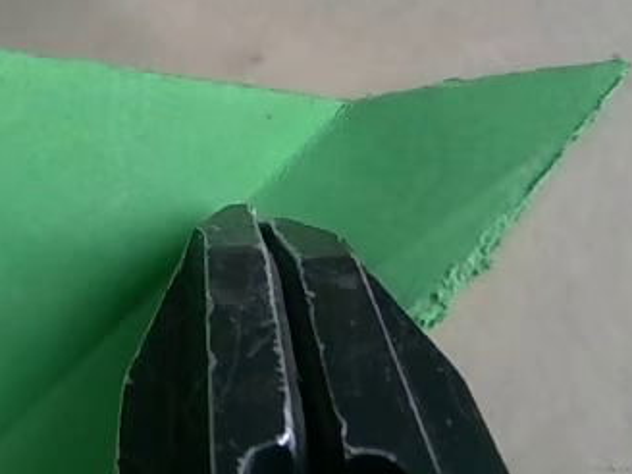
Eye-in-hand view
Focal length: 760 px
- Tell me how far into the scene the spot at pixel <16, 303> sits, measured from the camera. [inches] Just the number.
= 3.8
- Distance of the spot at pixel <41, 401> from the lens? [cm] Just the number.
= 9.8
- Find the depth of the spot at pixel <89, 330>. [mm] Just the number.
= 103
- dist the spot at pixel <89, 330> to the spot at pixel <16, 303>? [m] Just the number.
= 0.011
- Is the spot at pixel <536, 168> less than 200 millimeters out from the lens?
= yes
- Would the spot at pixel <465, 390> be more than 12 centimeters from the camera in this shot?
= no
